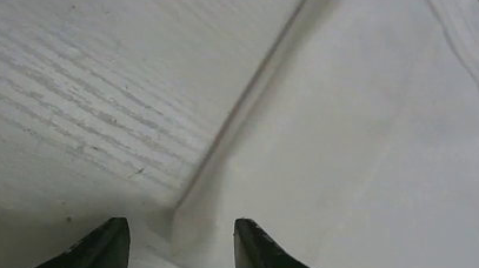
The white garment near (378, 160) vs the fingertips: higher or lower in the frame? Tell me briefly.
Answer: In the frame, the white garment near (378, 160) appears higher than the fingertips.
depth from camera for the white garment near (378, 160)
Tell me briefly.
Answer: It's roughly 235 mm from the lens.
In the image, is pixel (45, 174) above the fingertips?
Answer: Yes.
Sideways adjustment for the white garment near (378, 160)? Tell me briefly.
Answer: 100 mm right, approximately.
